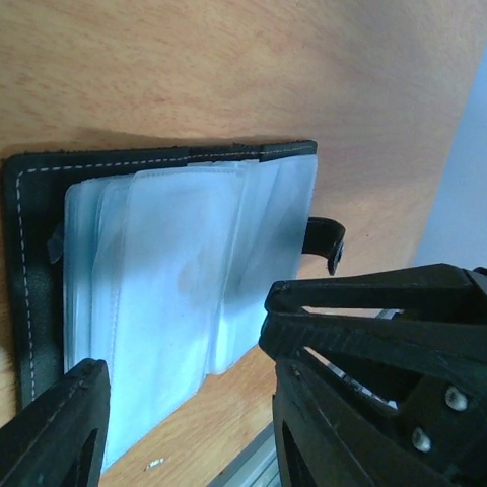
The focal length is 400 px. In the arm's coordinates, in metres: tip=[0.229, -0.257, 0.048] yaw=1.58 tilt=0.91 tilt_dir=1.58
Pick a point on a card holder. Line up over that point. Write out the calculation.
Card holder: at (35, 180)
Going straight down, the gripper lands at: (114, 334)
Error right in the image ~ -0.012 m
Error up in the image ~ 0.045 m
Image right, in the arm's axes = (cos(yaw), sin(yaw)) = (cos(1.58), sin(1.58)) = (-0.009, 1.000)
Image up, in the arm's axes = (-sin(yaw), cos(yaw)) = (-1.000, -0.009)
Move = error right * image right + error up * image up = -0.012 * (-0.009, 1.000) + 0.045 * (-1.000, -0.009) = (-0.045, -0.012) m
Goal = tip + move = (0.229, -0.257) + (-0.045, -0.012) = (0.184, -0.269) m
Distance to move = sqrt((-0.045)**2 + (-0.012)**2) = 0.047 m
Already lined up (within 0.02 m)? 0.047 >= 0.02, so no
